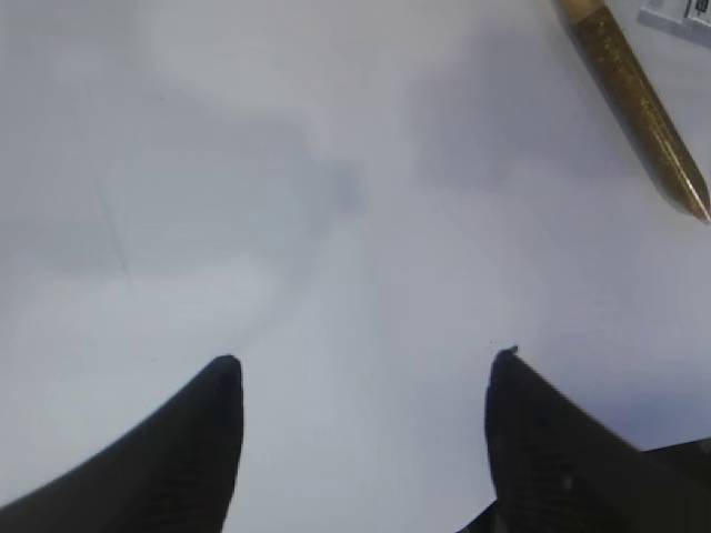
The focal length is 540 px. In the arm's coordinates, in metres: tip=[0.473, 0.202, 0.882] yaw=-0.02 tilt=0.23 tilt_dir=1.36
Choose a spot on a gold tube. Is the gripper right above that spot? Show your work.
Gold tube: pixel (616, 66)
Going straight down, the gripper lands at: (350, 282)
Offset right in the picture ≈ 0.103 m
Offset up in the picture ≈ 0.089 m
Picture right, in the arm's axes = (cos(yaw), sin(yaw)) = (cos(-0.02), sin(-0.02)) = (1.000, -0.020)
Picture up, in the arm's axes = (-sin(yaw), cos(yaw)) = (0.020, 1.000)
Move = offset right × picture right + offset up × picture up = 0.103 × (1.000, -0.020) + 0.089 × (0.020, 1.000) = (0.105, 0.087) m
Goal = tip + move = (0.473, 0.202) + (0.105, 0.087) = (0.578, 0.289) m
Length of the move = √(0.105² + 0.087²) = 0.136 m
Lined up (within 0.02 m)? 0.136 ≥ 0.02, so no
